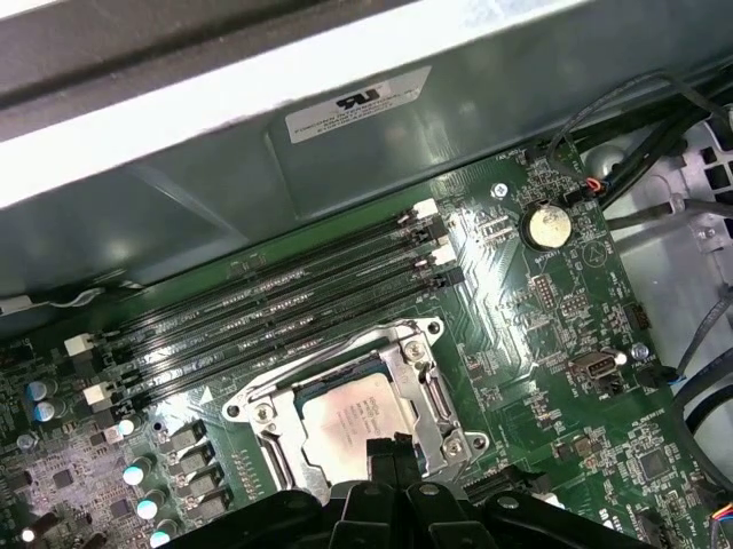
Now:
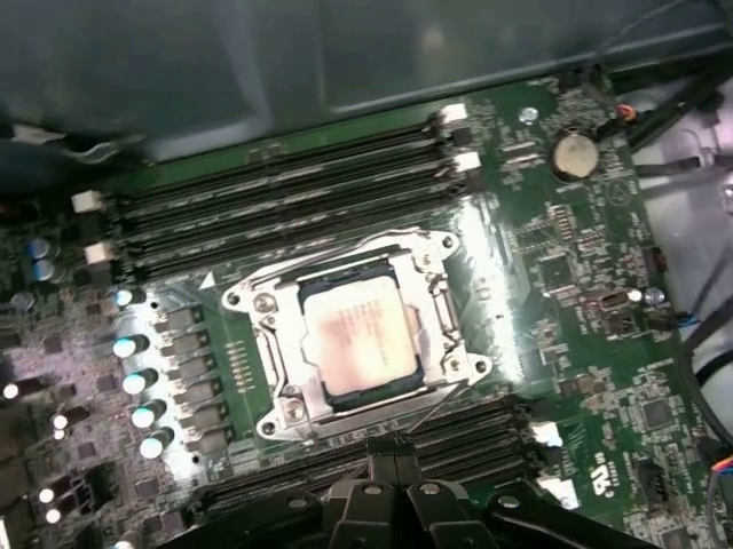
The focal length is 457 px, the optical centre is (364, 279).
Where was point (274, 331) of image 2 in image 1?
[276, 437]
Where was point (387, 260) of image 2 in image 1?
[378, 355]
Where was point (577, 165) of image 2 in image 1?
[552, 235]
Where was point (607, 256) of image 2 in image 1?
[590, 319]
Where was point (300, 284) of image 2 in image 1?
[296, 389]
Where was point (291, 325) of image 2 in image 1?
[292, 430]
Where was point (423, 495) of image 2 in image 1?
on the gripper
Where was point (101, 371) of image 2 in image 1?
[113, 496]
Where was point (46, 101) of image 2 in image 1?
[27, 284]
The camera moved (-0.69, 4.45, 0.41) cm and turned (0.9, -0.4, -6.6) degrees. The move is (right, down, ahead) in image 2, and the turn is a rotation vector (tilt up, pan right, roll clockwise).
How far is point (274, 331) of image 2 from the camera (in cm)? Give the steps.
Match in image 1: (276, 437)
Lens distortion: small
With the camera's turn undone = (276, 437) rotated by (-0.9, 0.4, 6.6) degrees = (261, 434)
Parallax in y = 434 − 331 = 103 px
Pixels from centre = 434 − 279 = 155 px
Depth = (focal length × move down − pixels from centre × move ahead) ÷ parallax = (457 × 4.45 − 155 × 0.41) ÷ 103 = (2033.65 − 63.55) ÷ 103 = 1970.1 ÷ 103 = 19.1 cm
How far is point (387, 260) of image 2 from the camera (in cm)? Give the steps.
Match in image 1: (378, 355)
Lens distortion: small
With the camera's turn undone = (378, 355) rotated by (-0.9, 0.4, 6.6) degrees = (372, 364)
Parallax in y = 364 − 260 = 104 px
Pixels from centre = 364 − 279 = 85 px
Depth = (focal length × move down − pixels from centre × move ahead) ÷ parallax = (457 × 4.45 − 85 × 0.41) ÷ 104 = (2033.65 − 34.85) ÷ 104 = 1998.8 ÷ 104 = 19.2 cm
